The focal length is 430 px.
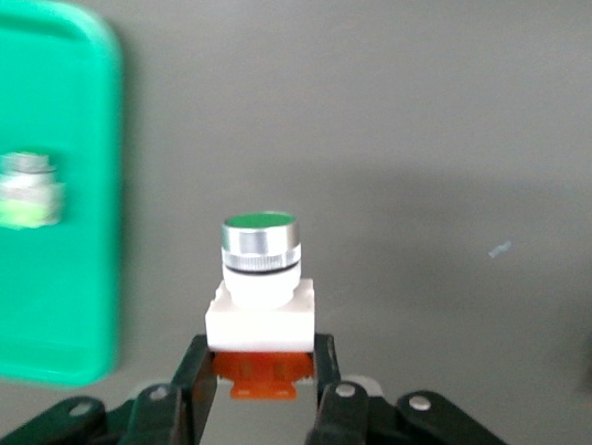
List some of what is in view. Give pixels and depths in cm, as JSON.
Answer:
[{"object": "green tray", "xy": [11, 78], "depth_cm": 33.7}, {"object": "green cap", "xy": [260, 276], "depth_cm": 14.3}]

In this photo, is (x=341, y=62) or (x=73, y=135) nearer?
(x=341, y=62)

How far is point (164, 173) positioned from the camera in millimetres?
360

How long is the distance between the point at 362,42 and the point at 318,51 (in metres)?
0.034

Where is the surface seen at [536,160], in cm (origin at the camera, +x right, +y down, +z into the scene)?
(19.6, -5.0, 34.7)

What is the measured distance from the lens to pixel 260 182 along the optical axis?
0.361 m

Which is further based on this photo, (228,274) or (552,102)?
(552,102)

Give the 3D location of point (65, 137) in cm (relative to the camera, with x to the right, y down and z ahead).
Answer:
(-19.2, -7.1, 35.1)

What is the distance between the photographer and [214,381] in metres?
0.159

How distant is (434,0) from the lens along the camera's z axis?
31.1cm

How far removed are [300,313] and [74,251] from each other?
0.315 metres

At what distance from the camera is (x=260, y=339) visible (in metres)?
0.146

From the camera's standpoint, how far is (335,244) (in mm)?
378

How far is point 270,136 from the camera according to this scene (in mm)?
348

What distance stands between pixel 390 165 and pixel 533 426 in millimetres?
315

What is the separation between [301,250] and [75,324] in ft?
0.764

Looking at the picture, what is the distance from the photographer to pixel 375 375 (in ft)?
1.386

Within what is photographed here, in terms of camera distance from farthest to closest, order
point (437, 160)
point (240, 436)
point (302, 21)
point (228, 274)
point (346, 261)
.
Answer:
point (240, 436) > point (346, 261) > point (437, 160) > point (302, 21) > point (228, 274)
